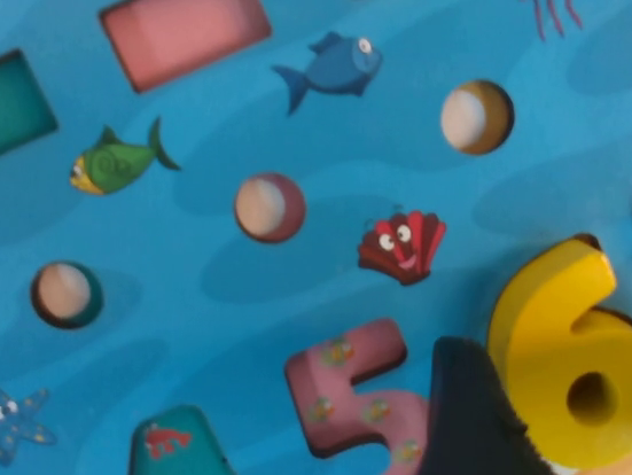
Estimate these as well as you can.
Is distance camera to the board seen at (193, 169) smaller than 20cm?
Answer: yes
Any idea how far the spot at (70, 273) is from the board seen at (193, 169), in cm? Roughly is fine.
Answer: 3cm
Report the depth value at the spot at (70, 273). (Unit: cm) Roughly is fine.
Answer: 12cm
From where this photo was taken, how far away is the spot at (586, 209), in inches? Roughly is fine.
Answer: 5in
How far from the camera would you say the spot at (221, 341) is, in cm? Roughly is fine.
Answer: 13cm
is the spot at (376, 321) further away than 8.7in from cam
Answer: no
